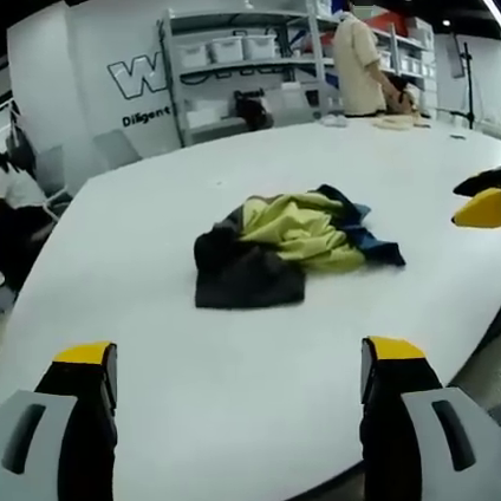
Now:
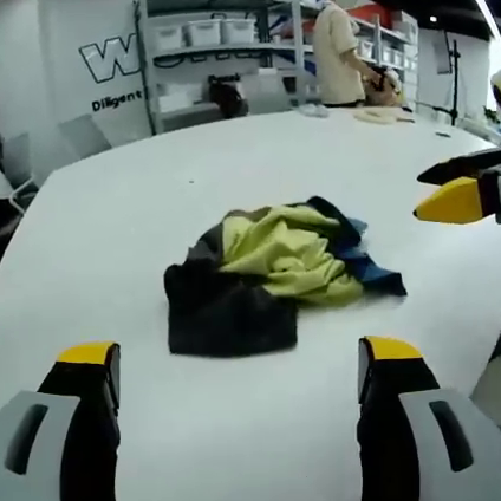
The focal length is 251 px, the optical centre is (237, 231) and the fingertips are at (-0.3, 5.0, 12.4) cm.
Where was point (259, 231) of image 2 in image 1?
[273, 210]
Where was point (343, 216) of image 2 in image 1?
[347, 200]
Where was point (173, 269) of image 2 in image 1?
[202, 238]
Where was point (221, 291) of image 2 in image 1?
[241, 255]
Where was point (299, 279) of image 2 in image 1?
[306, 245]
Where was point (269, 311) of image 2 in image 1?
[281, 273]
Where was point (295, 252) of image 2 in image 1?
[303, 225]
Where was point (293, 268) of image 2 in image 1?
[301, 237]
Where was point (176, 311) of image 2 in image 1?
[203, 275]
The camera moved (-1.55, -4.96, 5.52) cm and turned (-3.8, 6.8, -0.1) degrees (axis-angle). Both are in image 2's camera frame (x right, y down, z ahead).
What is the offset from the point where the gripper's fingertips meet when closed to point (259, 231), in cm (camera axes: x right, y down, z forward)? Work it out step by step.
Match in image 1: (273, 210)
Lens distortion: small
Without the rotation = (273, 210) rotated by (3.8, -6.8, 0.1) degrees = (243, 193)
Parallax in y = 193 - 231 = -38 px
Pixels from centre = 193 - 231 = -38 px
Depth = (focal length * move down - pixels from centre * move ahead) / parallax = (251 * (-4.96) - (-38) * 5.52) / (-38) = (-1244.96 - (-209.76)) / (-38) = -1035.2 / (-38) = 27.2 cm
Right of the camera = (x - centre x) * depth / focal length = (259 - 237) * 27.2 / 251 = 2.4 cm
Down from the camera = (y - centre y) * depth / focal length = (231 - 231) * 27.2 / 251 = 0.0 cm
From the fingertips = (right, down, depth) - fingertips = (2.4, 0.0, 27.2) - (-0.3, 5.0, 12.4) = (2.7, -5.0, 14.8) cm
Is that point where the fingertips would close? no
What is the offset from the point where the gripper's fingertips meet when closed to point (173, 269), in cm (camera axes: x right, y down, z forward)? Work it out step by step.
Match in image 1: (202, 238)
Lens distortion: small
Without the rotation = (202, 238) rotated by (3.8, -6.8, 0.1) degrees = (171, 221)
Parallax in y = 221 - 269 = -48 px
Pixels from centre = 221 - 231 = -10 px
Depth = (focal length * move down - pixels from centre * move ahead) / parallax = (251 * (-4.96) - (-10) * 5.52) / (-48) = (-1244.96 - (-55.2)) / (-48) = -1189.76 / (-48) = 24.8 cm
Right of the camera ~ -6.6 cm
Down from the camera ~ 3.9 cm
From the fingertips = (right, down, depth) - fingertips = (-6.6, 3.9, 24.8) - (-0.3, 5.0, 12.4) = (-6.3, -1.1, 12.4) cm
Is that point where the fingertips would close? no
